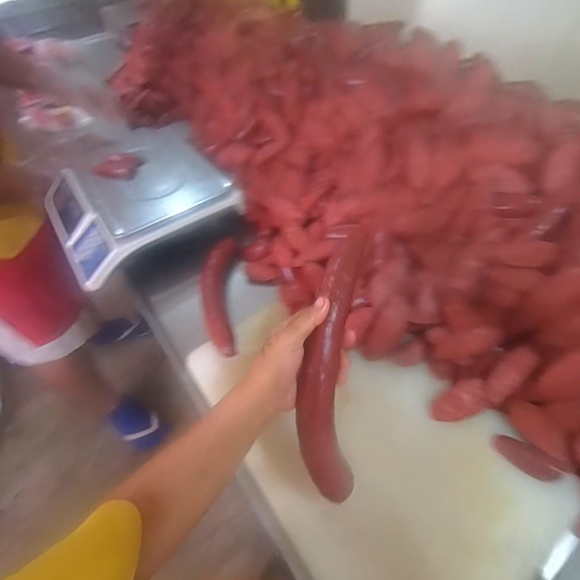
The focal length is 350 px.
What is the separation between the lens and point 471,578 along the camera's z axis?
35.1 centimetres

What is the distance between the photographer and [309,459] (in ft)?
1.110

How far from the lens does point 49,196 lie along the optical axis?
0.781 meters

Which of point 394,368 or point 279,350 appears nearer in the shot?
point 279,350

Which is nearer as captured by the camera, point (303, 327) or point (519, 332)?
point (303, 327)

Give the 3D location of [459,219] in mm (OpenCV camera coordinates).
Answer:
(237, -98, 488)

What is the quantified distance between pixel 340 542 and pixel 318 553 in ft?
0.086

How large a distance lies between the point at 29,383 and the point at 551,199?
1.802m

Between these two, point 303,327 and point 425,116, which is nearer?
point 303,327

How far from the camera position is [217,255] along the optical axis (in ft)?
2.104

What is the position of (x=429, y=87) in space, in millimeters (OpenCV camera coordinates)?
(234, -341, 585)

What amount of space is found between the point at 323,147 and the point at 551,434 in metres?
0.544

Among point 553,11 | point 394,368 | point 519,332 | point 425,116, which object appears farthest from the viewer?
point 553,11

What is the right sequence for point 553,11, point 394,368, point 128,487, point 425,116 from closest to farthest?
1. point 128,487
2. point 394,368
3. point 425,116
4. point 553,11

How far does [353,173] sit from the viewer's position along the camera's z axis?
59.8cm

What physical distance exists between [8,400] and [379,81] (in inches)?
67.72

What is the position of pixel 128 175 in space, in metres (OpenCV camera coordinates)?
(-0.328, -0.233, 0.706)

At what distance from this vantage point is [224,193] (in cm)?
68.3

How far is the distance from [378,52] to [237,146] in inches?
12.84

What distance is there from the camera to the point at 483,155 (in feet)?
1.676

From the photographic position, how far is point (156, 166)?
2.403ft

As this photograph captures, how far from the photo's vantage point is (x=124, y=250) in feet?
2.037

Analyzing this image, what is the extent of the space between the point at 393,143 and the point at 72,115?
109.4 centimetres
